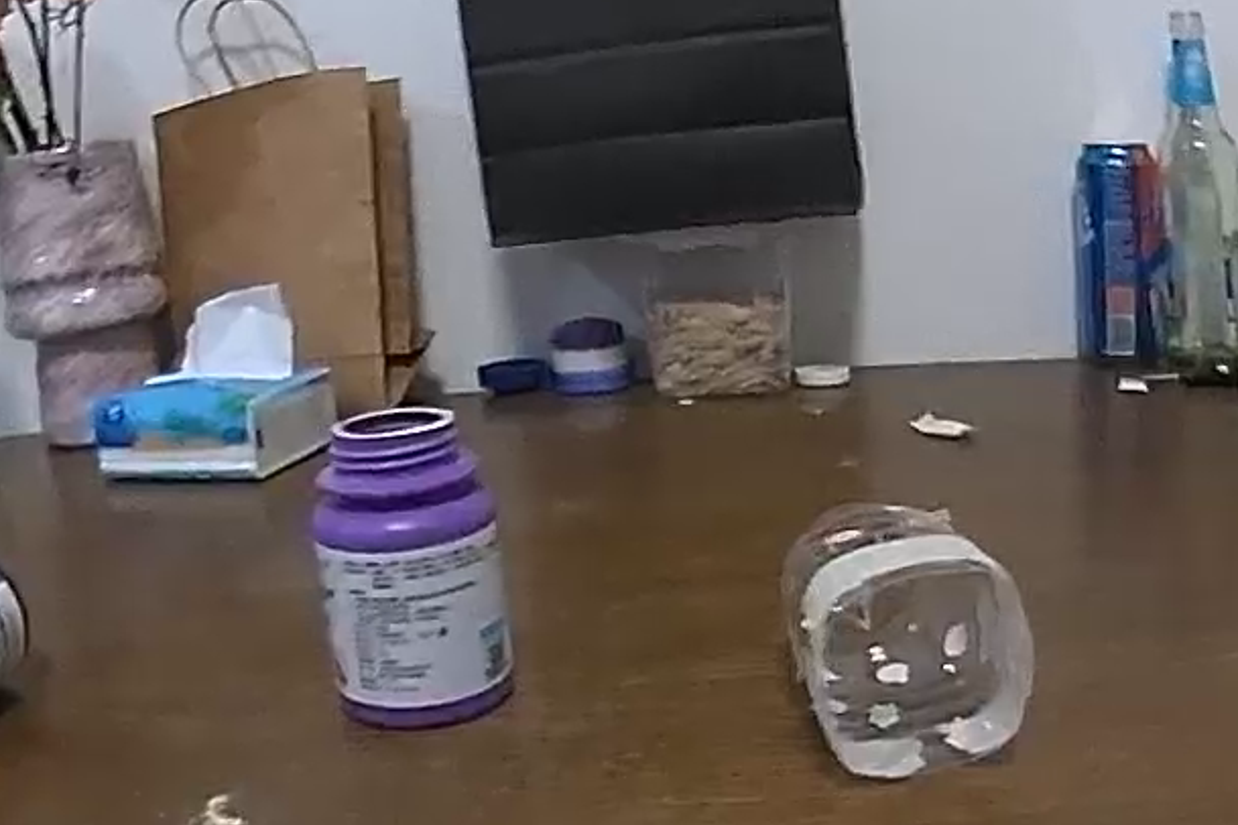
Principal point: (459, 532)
Operator: If the camera's axes are x right, y down, z forward, what are the coordinates of the upright purple bottle relative to the camera, in m?
Robot: (-0.009, 0.015, 0.399)
